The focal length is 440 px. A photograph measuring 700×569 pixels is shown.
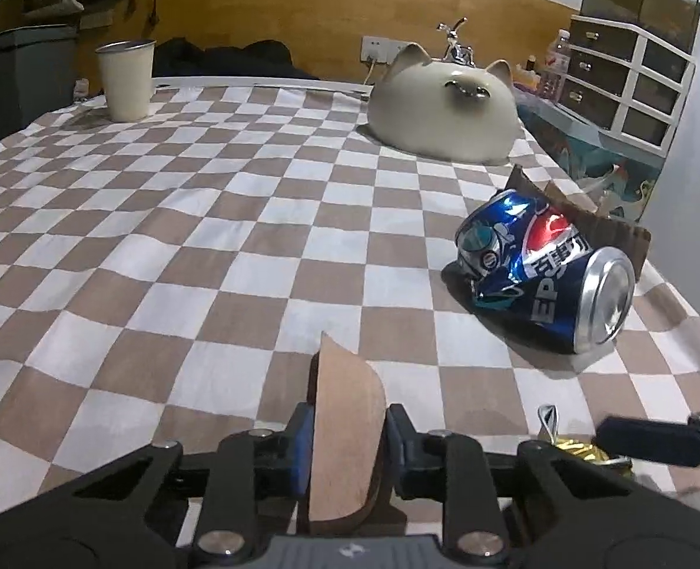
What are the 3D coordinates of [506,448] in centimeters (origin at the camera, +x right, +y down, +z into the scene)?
(6.4, 6.6, 16.2)

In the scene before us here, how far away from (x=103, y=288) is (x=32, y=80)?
4.237 feet

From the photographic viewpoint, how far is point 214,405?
0.541 feet

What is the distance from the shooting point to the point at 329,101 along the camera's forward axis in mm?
569

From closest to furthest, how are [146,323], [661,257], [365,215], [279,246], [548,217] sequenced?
[146,323] < [548,217] < [279,246] < [365,215] < [661,257]

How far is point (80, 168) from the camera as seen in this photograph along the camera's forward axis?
1.166 ft

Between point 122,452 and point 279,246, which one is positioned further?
point 279,246

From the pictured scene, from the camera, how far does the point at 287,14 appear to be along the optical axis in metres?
1.187

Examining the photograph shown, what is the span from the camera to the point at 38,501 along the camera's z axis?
0.058 metres

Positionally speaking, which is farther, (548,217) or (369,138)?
(369,138)

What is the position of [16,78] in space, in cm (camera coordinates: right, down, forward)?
(-96.0, -61.8, 89.2)

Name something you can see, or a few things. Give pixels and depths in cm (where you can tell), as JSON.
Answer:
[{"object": "wooden band", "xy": [264, 1]}, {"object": "checked cloth", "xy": [175, 237], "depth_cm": 26.5}]

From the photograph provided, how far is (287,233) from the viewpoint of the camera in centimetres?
28.0

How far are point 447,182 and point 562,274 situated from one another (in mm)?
206

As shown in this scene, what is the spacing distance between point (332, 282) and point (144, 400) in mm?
121

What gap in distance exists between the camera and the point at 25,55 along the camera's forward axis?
901 mm

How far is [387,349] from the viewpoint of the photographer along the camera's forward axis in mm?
204

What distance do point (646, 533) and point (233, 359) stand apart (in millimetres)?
170
